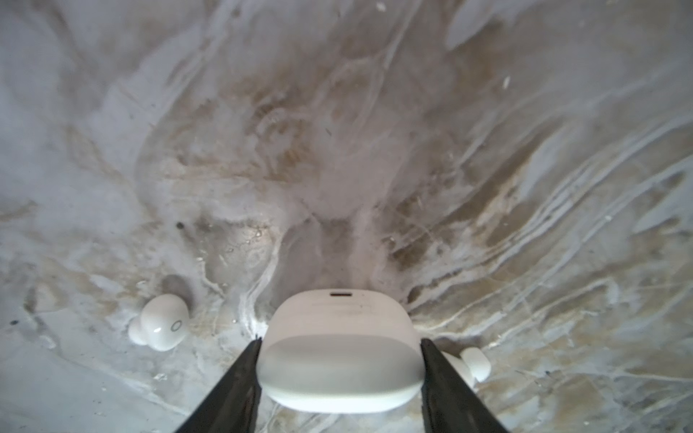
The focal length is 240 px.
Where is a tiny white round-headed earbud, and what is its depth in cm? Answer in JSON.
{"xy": [161, 327], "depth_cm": 9.1}
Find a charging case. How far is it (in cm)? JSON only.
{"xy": [339, 360], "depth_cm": 8.0}
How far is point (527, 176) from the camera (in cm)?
8.0
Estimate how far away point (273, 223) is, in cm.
8.8
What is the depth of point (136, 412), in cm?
13.8
